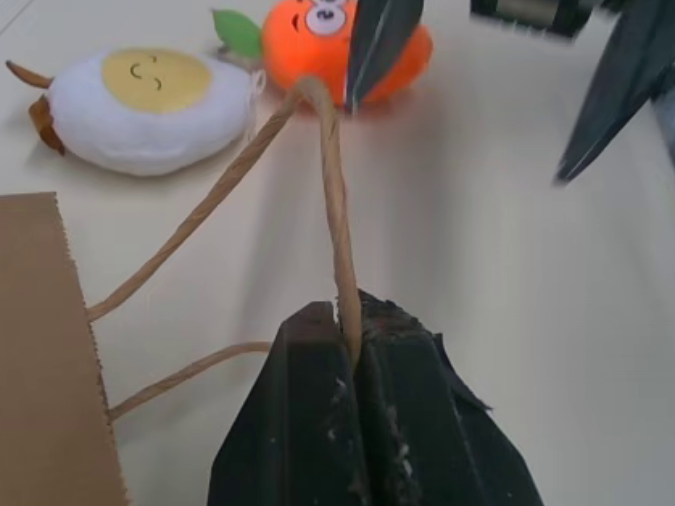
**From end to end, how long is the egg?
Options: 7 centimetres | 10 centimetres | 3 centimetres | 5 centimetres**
10 centimetres

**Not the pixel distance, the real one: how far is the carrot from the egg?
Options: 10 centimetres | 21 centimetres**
10 centimetres

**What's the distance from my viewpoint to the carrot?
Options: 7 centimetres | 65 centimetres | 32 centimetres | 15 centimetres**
32 centimetres

